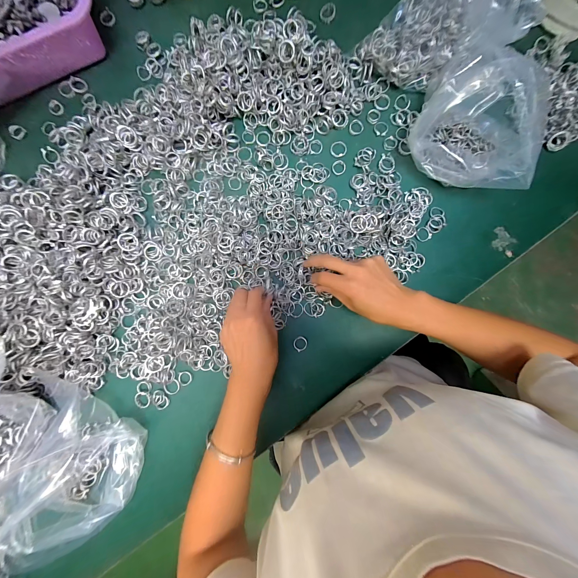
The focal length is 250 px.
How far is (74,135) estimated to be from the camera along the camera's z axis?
14.58 inches

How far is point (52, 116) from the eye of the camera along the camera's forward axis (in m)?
0.380

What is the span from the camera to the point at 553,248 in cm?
125.9

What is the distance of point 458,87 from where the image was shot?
30.7 centimetres

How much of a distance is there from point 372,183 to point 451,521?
369 mm

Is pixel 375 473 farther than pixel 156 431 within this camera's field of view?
No

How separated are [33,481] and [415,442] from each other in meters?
0.434

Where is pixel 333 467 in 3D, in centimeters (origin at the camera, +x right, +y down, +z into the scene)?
(3.6, 14.5, 20.5)

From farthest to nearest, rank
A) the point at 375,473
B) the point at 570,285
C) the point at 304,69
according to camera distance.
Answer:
the point at 570,285 → the point at 304,69 → the point at 375,473

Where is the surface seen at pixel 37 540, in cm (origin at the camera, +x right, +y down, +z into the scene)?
(-29.2, 29.2, 28.9)

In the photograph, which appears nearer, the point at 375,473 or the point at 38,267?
the point at 375,473

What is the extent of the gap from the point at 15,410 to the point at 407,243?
0.572 metres

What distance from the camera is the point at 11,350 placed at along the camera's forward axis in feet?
1.109

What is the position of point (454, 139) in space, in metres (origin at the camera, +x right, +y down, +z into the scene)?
(0.232, -0.209, 0.353)

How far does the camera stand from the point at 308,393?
36.5cm

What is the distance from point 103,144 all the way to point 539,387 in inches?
22.81

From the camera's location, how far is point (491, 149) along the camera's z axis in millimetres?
342

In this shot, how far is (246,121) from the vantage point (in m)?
0.380

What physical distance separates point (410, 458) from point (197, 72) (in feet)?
1.648

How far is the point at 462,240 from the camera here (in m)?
0.385

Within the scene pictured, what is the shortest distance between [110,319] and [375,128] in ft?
1.594

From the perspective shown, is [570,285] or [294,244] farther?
[570,285]

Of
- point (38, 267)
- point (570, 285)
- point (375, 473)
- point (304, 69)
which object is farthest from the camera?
point (570, 285)
